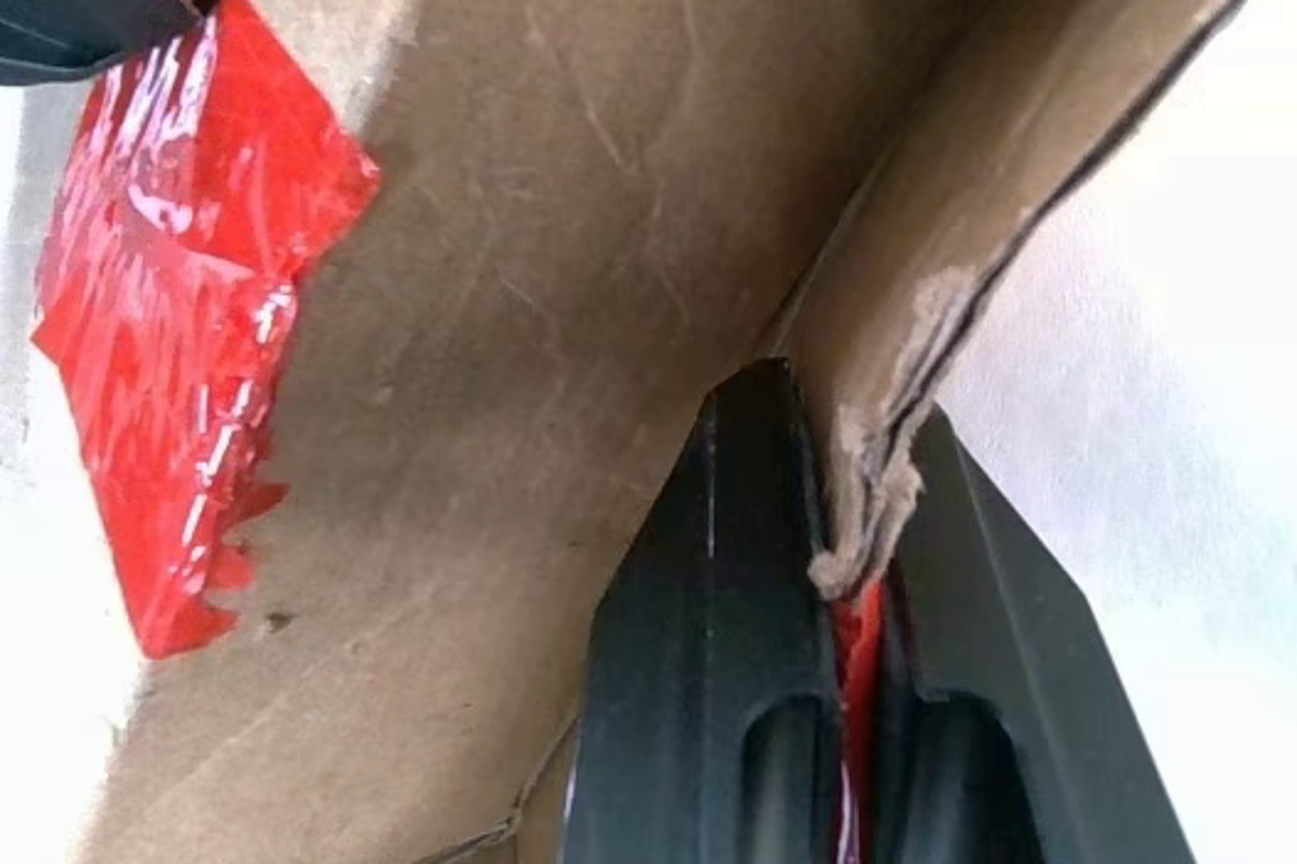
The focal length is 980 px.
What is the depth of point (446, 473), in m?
0.088
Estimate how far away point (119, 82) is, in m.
0.097
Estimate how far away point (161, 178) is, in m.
0.086
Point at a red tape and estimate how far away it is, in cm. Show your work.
Pixel: (217, 176)
Opposite edges: (109, 539), (268, 27)
Apparent span = √((268 − 109)² + (539 − 27)²) = 536 px
Real span ≈ 4.6 cm
Depth = focal length × real span / apparent span = 980 × 4.6 / 536 = 8.4 cm
